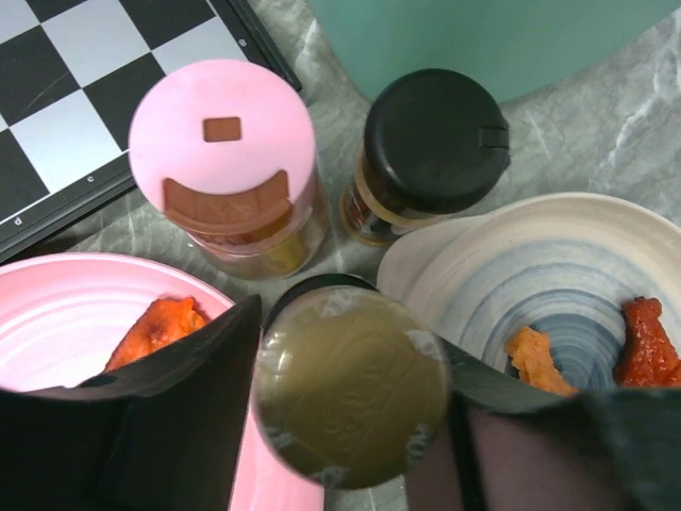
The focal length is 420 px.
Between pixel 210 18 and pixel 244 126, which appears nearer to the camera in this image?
pixel 244 126

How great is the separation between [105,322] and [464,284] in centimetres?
17.1

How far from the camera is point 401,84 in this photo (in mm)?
112

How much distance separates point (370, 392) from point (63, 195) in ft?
0.603

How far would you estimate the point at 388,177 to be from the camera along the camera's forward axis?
0.361 ft

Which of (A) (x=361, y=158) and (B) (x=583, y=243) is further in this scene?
(B) (x=583, y=243)

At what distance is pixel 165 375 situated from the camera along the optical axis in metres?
0.080

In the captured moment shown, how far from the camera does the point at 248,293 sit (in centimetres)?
20.7

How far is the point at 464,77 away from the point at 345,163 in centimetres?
10.7

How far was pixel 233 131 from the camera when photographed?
0.105 metres

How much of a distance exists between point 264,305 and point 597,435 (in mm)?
183

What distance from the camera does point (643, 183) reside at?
230mm

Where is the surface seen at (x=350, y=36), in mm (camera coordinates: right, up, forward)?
(5, 95, 177)

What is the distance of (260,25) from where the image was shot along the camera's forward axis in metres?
0.199

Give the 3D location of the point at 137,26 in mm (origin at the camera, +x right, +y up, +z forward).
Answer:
(-94, 108, 192)

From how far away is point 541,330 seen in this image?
208mm

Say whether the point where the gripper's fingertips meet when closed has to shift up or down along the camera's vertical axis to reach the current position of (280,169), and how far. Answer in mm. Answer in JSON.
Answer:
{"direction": "up", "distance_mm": 40}

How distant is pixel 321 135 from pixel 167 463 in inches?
7.01

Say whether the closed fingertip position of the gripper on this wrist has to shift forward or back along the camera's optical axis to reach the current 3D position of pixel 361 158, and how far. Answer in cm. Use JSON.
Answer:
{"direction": "back", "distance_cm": 2.6}

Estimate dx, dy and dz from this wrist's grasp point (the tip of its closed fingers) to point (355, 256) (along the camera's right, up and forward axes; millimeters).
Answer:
(15, 19, 64)

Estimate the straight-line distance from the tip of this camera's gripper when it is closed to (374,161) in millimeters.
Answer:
60

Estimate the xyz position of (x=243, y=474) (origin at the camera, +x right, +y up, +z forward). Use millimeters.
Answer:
(-45, -101, 193)

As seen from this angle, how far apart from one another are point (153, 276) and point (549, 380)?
17.7 centimetres

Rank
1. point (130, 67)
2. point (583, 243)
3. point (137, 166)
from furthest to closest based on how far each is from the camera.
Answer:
point (583, 243), point (130, 67), point (137, 166)

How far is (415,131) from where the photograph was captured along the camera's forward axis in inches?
4.35

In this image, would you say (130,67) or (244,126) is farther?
(130,67)

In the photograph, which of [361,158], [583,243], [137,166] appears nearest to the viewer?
[137,166]
